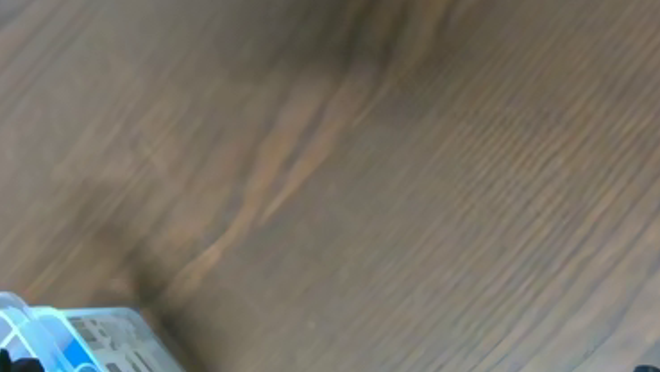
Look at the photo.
Operator: Is the spot at pixel (172,11) farther from the camera than the spot at pixel (619,299)?
A) Yes B) No
Robot: A
Operator: what is distance of the spot at pixel (192,54) to the camera
A) 22.4 centimeters B) 58.6 centimeters C) 94.8 centimeters D) 36.2 centimeters
Robot: D
Operator: What depth does the camera see the spot at pixel (274,127) at?
A) 62.6 centimeters B) 33.8 centimeters
Robot: B
Operator: Which would the camera see as farther away: the spot at pixel (224,169) or the spot at pixel (505,104)?
A) the spot at pixel (505,104) B) the spot at pixel (224,169)
Robot: B
Operator: What's the spatial distance between the spot at pixel (192,54) and the spot at pixel (224,169)?
A) 14.8 centimeters B) 2.1 centimeters C) 4.0 centimeters D) 7.7 centimeters
Robot: D
Operator: What distance separates the spot at pixel (294,283) from the camera?
A) 32.2 centimeters B) 19.2 centimeters
Robot: A
Operator: Based on this photo, what's the distance between the spot at pixel (505,104) and the spot at pixel (274,127)?
A) 12.9 centimeters B) 8.5 centimeters C) 5.6 centimeters
Robot: A
